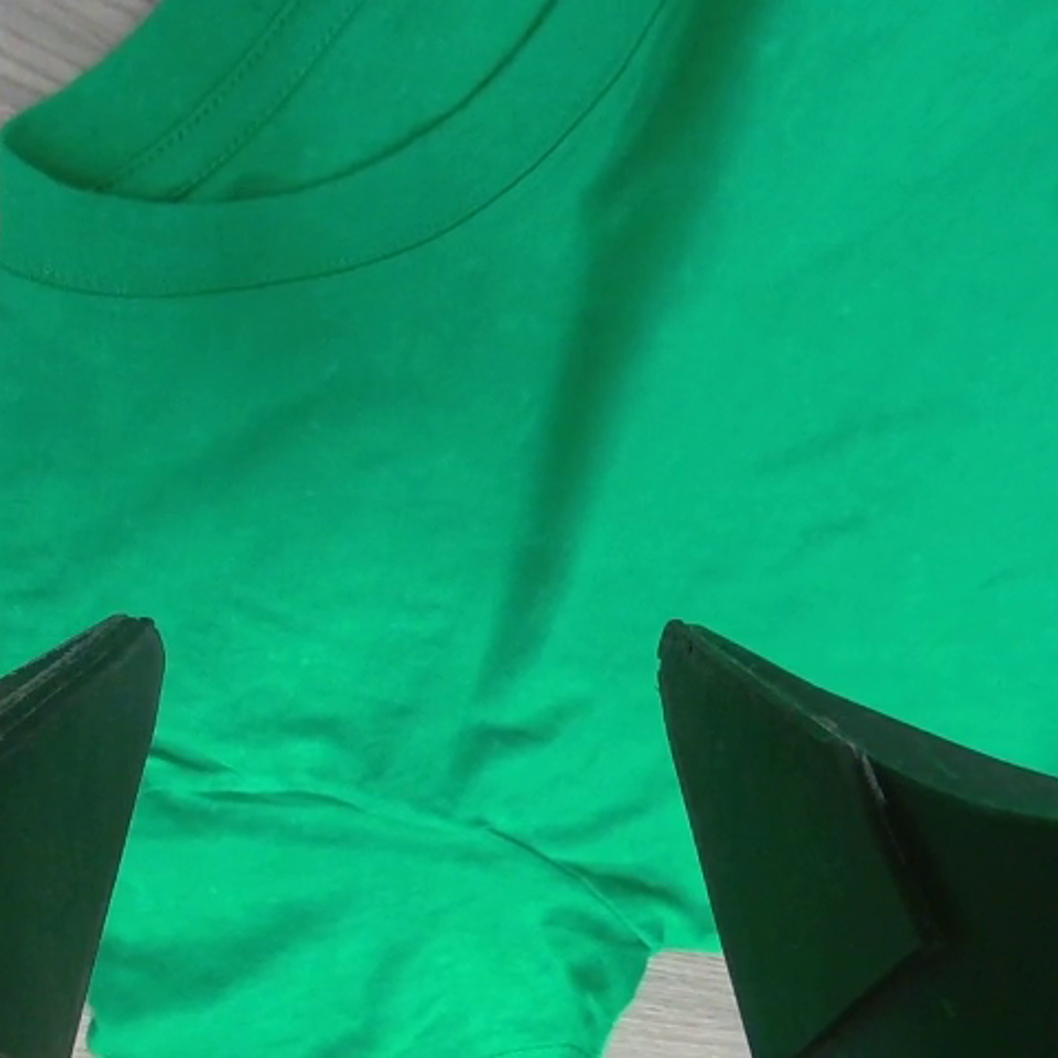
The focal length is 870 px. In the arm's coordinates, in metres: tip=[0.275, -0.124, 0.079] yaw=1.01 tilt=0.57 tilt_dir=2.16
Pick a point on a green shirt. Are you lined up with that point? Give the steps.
Green shirt: at (452, 342)
Where the gripper would land: (343, 518)
Offset right in the picture ≈ 0.026 m
Offset up in the picture ≈ 0.041 m
Picture right, in the arm's axes = (cos(yaw), sin(yaw)) = (cos(1.01), sin(1.01)) = (0.532, 0.847)
Picture up, in the arm's axes = (-sin(yaw), cos(yaw)) = (-0.847, 0.532)
Move = offset right * picture right + offset up * picture up = 0.026 * (0.532, 0.847) + 0.041 * (-0.847, 0.532) = (-0.021, 0.044) m
Target = tip + move = (0.275, -0.124) + (-0.021, 0.044) = (0.254, -0.080) m
Length of the move = sqrt((-0.021)^2 + 0.044^2) = 0.049 m
Lined up (within 0.02 m)? 0.049 >= 0.02, so no
